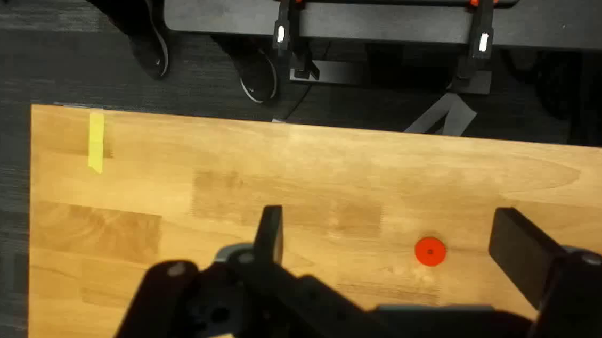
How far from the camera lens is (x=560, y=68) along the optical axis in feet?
3.473

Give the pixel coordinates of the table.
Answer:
(316, 152)

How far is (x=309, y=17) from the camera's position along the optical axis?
0.495 meters

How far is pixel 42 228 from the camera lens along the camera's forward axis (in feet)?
2.072

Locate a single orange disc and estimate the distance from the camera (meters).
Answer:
[430, 252], 0.492 meters

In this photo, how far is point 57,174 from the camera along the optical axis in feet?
2.029

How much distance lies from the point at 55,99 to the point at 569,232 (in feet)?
5.662

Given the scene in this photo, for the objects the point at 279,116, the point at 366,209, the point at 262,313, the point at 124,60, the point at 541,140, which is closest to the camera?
the point at 262,313

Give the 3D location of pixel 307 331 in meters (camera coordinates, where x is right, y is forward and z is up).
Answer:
(0.001, 0.084, -0.035)

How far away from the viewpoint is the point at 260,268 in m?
0.110

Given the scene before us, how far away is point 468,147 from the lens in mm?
480

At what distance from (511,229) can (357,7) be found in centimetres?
40.5

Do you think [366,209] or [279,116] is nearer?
[366,209]

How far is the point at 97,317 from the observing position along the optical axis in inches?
24.36

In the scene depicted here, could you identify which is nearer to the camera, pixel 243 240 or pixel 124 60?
pixel 243 240

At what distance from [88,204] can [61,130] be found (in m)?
0.121

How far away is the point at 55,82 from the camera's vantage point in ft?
5.111

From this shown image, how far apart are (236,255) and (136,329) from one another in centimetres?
3.5

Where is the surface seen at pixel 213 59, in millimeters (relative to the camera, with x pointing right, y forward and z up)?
(-308, 1395, 385)
